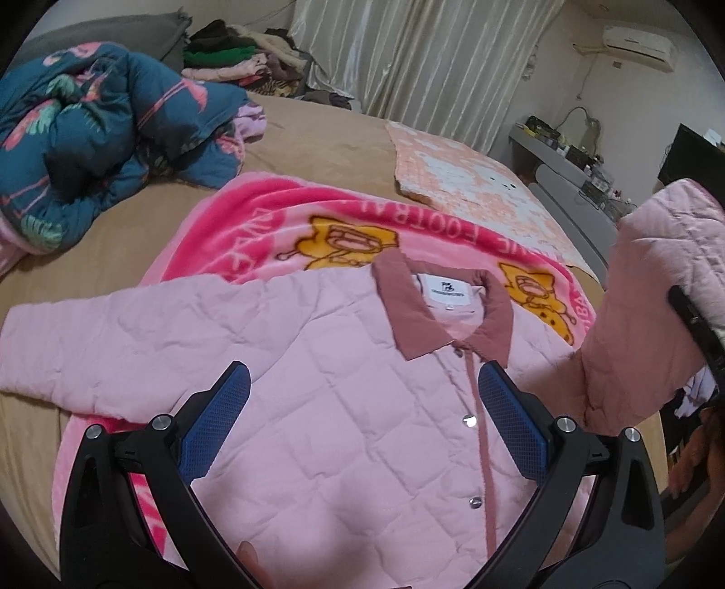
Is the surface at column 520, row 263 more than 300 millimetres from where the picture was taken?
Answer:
Yep
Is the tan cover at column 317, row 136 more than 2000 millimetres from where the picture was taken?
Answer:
Nope
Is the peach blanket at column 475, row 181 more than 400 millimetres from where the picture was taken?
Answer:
Yep
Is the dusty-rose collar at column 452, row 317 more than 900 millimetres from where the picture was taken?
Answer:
Nope
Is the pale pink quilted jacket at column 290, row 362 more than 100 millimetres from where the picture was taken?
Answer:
Yep
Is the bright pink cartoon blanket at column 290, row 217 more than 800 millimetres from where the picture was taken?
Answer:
Nope
